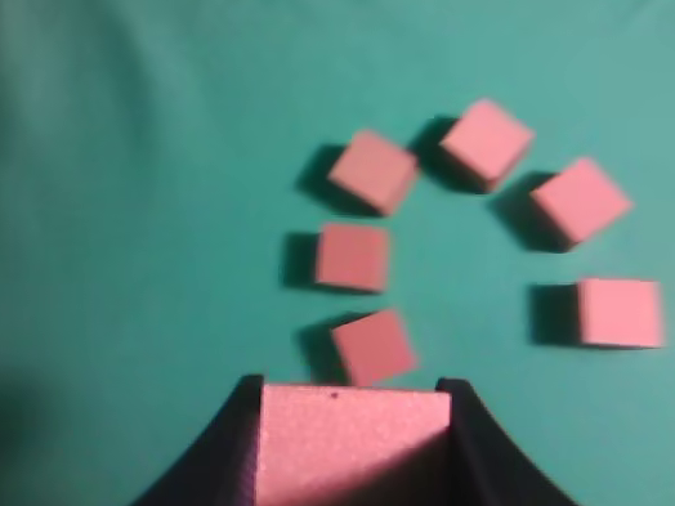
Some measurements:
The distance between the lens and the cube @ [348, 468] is 10.8 centimetres.
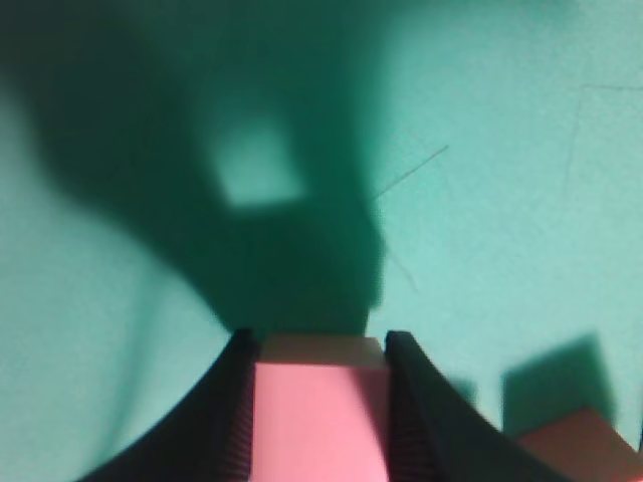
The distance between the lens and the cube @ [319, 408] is 10.7 centimetres.
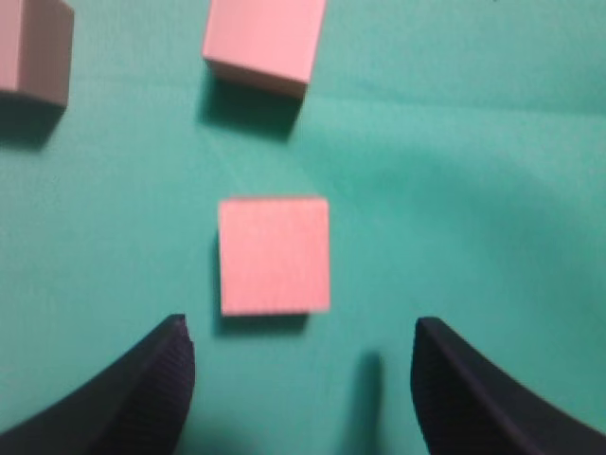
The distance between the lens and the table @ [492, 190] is 16.6 centimetres.
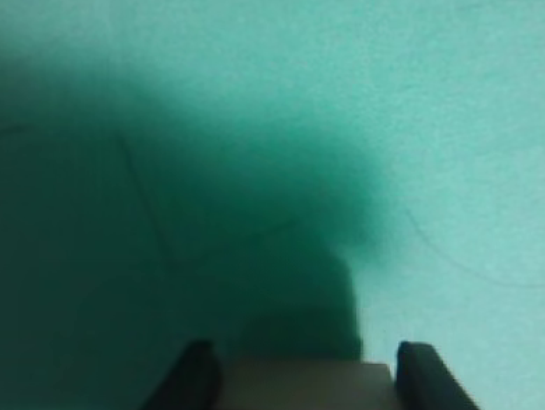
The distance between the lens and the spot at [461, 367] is 14.2 centimetres.
